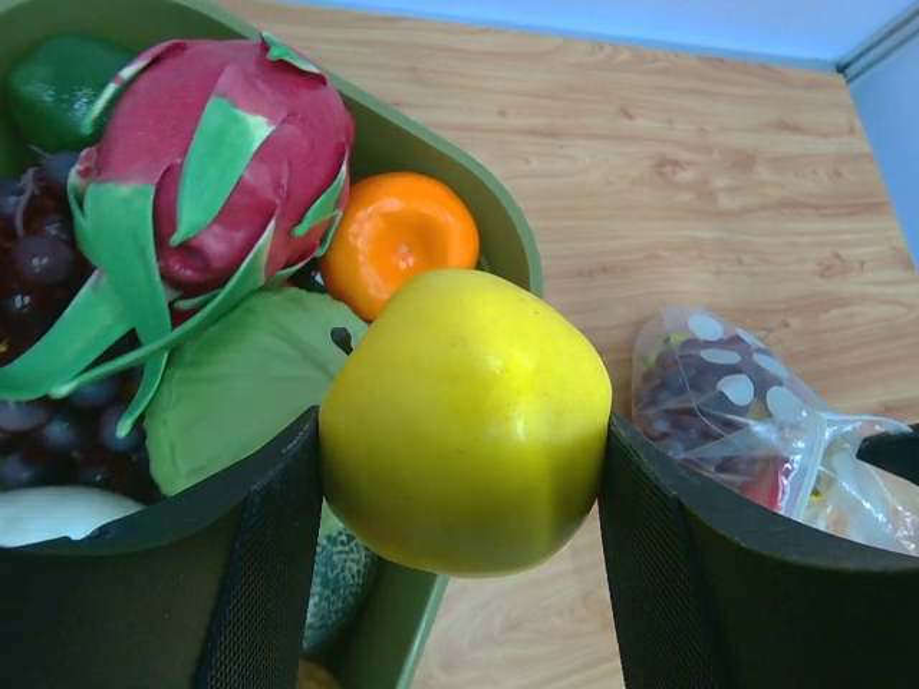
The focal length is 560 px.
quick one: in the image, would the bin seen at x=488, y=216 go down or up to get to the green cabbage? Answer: down
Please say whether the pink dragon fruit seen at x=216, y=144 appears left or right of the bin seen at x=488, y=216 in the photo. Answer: left
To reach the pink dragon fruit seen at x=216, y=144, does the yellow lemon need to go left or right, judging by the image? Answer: left
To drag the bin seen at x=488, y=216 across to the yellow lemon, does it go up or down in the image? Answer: down
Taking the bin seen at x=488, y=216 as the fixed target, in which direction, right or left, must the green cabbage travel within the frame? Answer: right
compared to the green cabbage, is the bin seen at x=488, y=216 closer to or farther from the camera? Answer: farther
